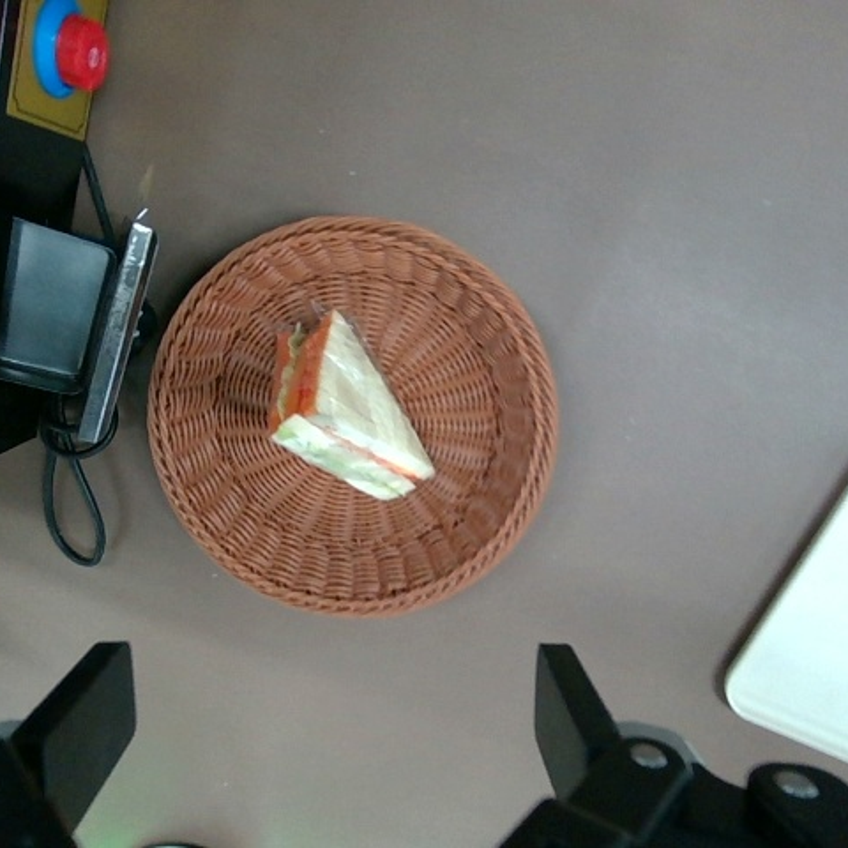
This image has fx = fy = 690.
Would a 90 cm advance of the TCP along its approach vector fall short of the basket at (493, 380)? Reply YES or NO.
NO

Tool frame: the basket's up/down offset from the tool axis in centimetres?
Up: 3.2 cm

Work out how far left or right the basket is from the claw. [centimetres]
Right: 9.1 cm

